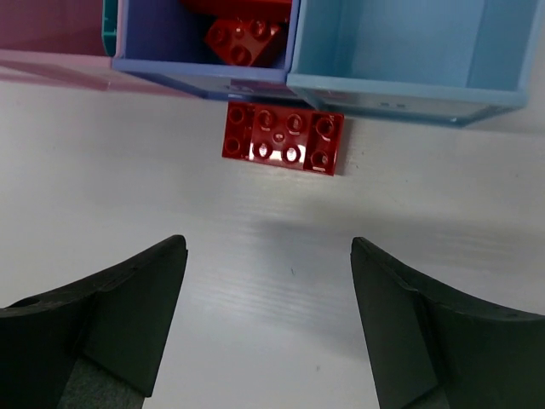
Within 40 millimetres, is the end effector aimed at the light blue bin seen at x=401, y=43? no
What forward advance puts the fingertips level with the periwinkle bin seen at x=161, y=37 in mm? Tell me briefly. 79 millimetres more.
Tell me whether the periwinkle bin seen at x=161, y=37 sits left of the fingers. yes
